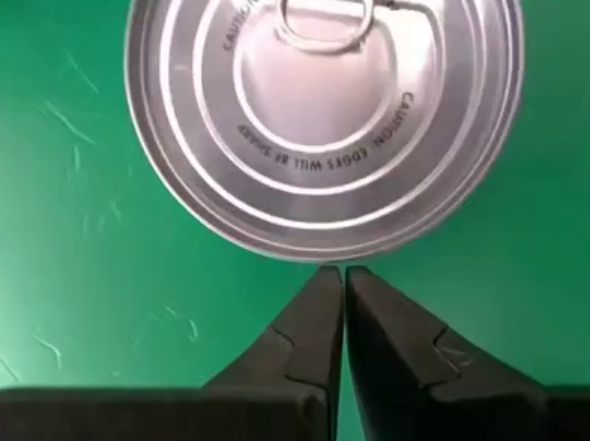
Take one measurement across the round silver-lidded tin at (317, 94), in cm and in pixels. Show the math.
Actual span ≈ 9.2 cm
Opposite edges: (128, 94), (518, 94)
Span in pixels = 518 - 128 = 390 px
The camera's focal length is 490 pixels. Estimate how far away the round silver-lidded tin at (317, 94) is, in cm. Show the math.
Distance from the camera = focal length * actual span / span in pixels = 490 * 9.2 / 390 = 11.6 cm
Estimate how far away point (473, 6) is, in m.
0.107
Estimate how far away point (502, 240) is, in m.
0.135
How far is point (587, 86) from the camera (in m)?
0.125
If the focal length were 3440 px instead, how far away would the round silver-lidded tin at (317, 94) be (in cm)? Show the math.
Distance from the camera = focal length * actual span / span in pixels = 3440 * 9.2 / 390 = 81.1 cm
